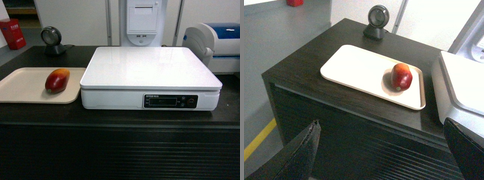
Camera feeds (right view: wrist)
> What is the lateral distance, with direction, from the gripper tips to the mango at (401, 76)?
About 8.3 cm right, I think.
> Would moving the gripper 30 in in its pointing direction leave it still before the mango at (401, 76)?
no
